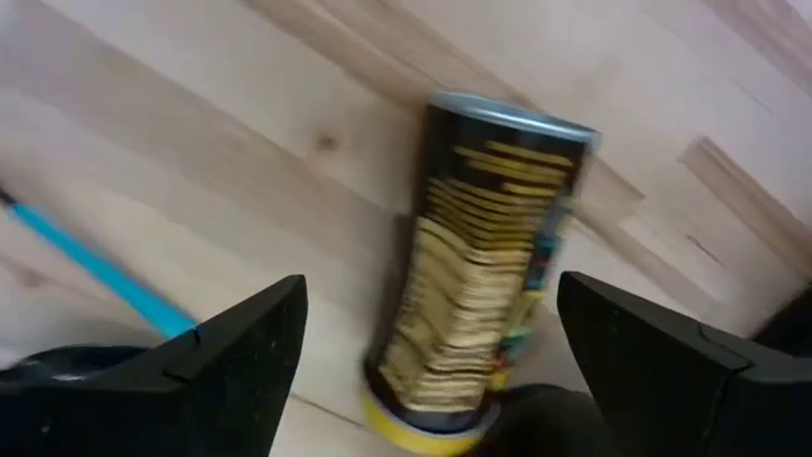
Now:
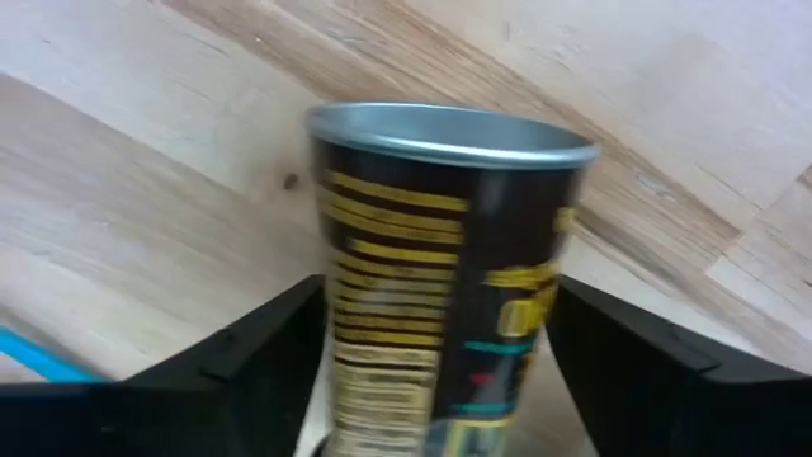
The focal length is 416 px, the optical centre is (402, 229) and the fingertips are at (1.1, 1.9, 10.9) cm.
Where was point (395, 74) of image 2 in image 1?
[406, 67]
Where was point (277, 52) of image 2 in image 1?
[323, 46]
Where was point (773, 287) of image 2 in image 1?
[664, 239]
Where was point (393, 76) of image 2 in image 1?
[404, 68]
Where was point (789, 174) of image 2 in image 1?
[673, 156]
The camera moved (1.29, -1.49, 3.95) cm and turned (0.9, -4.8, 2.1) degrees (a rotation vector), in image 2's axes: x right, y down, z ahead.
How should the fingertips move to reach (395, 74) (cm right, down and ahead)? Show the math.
Match in image 1: (406, 67)
Lens distortion: small
With the camera's turn undone = (406, 67) rotated by (-0.9, 4.8, -2.1) degrees = (435, 73)
Shift in x = 435 - 395 = 40 px
Pixels from centre = 435 - 402 = 33 px
Depth = (focal length · move right - pixels from centre · move ahead) / shift = (416 · 1.29 - 33 · 3.95) / 40 = (536.64 - 130.35) / 40 = 406.29 / 40 = 10.2 cm
Right of the camera = (x - centre x) · depth / focal length = (395 - 402) · 10.2 / 416 = -0.2 cm
Down from the camera = (y - centre y) · depth / focal length = (74 - 229) · 10.2 / 416 = -3.8 cm
Offset = (right, down, depth) - fingertips = (-0.2, -3.8, 10.2) - (1.1, 1.9, 10.9) = (-1.3, -5.7, -0.7) cm
Is that point where the fingertips would close? no
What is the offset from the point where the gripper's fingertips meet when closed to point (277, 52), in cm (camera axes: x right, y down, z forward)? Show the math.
Match in image 1: (323, 46)
Lens distortion: small
With the camera's turn undone = (323, 46) rotated by (-0.9, 4.8, -2.1) degrees = (353, 58)
Shift in x = 353 - 277 = 76 px
Pixels from centre = 353 - 402 = -49 px
Depth = (focal length · move right - pixels from centre · move ahead) / shift = (416 · 1.29 - (-49) · 3.95) / 76 = (536.64 - (-193.55)) / 76 = 730.19 / 76 = 9.6 cm
Right of the camera = (x - centre x) · depth / focal length = (277 - 402) · 9.6 / 416 = -2.9 cm
Down from the camera = (y - centre y) · depth / focal length = (52 - 229) · 9.6 / 416 = -4.1 cm
Offset = (right, down, depth) - fingertips = (-2.9, -4.1, 9.6) - (1.1, 1.9, 10.9) = (-4.0, -6.0, -1.3) cm
Is that point where the fingertips would close? no
